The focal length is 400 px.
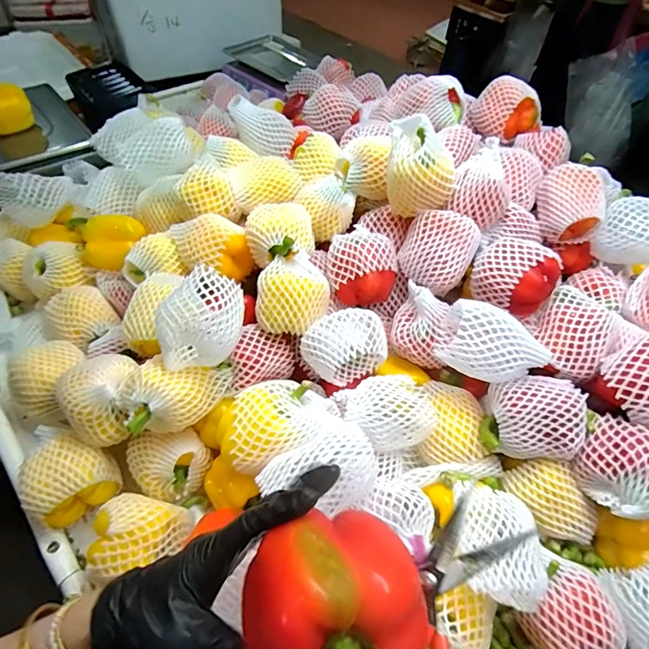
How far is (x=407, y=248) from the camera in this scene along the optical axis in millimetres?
584

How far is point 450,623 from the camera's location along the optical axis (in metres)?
0.389

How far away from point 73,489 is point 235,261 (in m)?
0.346

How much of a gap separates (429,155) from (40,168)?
729 millimetres

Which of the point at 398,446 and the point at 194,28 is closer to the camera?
the point at 398,446

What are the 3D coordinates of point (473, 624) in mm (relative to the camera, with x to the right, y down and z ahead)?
(144, 289, 389)

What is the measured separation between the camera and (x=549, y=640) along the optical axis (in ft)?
1.310

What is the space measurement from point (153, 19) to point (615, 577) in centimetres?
161.9

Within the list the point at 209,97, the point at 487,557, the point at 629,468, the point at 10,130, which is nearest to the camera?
the point at 487,557

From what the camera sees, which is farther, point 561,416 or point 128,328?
point 128,328

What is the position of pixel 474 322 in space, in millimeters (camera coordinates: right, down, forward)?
(173, -2, 466)

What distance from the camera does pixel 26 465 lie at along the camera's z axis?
18.50 inches

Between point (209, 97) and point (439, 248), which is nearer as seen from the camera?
point (439, 248)

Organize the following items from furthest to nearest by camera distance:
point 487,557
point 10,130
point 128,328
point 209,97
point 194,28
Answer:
point 194,28 > point 209,97 > point 10,130 > point 128,328 > point 487,557

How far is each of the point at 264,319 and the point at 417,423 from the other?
0.237 metres

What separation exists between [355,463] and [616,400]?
31.3cm

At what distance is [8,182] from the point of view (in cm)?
66.4

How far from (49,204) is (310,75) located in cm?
68.2

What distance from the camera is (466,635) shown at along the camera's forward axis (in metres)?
0.383

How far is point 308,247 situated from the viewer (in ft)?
1.858

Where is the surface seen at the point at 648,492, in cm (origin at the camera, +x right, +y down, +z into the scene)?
(34.3, 17.8, 42.7)

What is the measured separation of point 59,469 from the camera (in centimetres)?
46.3

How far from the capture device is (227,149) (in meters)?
0.687
